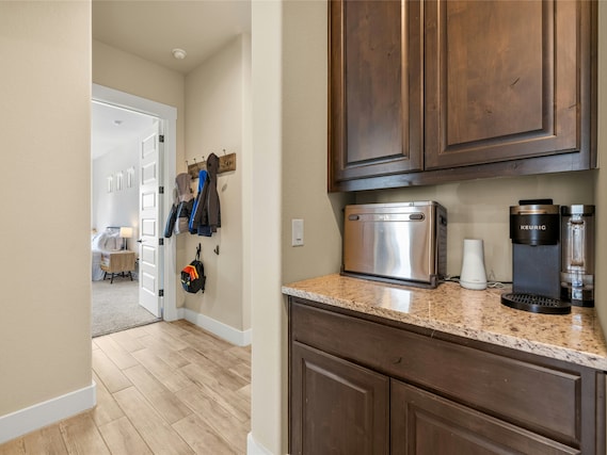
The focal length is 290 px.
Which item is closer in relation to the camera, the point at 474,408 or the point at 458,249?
the point at 474,408

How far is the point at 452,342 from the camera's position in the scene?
2.69ft

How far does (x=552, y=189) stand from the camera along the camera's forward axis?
1156 mm

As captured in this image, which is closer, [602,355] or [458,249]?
[602,355]

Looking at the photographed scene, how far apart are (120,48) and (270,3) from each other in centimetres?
252

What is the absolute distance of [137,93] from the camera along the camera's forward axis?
2.99m

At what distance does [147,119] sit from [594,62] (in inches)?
217

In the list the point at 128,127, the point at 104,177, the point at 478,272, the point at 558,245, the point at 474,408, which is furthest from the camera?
the point at 104,177

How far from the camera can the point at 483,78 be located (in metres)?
1.05

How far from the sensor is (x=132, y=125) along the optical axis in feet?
17.0

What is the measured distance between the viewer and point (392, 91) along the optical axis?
1.24m

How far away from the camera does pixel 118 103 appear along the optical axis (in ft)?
9.41

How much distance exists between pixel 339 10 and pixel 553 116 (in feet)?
3.40

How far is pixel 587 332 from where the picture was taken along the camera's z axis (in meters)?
0.75

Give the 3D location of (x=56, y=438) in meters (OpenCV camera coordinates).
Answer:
(-1.38, 1.18, 1.53)

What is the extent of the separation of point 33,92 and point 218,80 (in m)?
1.74

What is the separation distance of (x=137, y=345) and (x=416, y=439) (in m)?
2.72

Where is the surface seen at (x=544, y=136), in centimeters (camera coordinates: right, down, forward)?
(76, -29, 95)

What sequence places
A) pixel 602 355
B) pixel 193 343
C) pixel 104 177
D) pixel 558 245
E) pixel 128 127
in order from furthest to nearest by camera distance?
pixel 104 177 > pixel 128 127 > pixel 193 343 > pixel 558 245 > pixel 602 355

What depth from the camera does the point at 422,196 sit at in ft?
4.84

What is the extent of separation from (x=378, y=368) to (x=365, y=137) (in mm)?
948

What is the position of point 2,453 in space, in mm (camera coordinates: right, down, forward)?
(-1569, 1179, 1412)

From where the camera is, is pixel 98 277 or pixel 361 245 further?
pixel 98 277
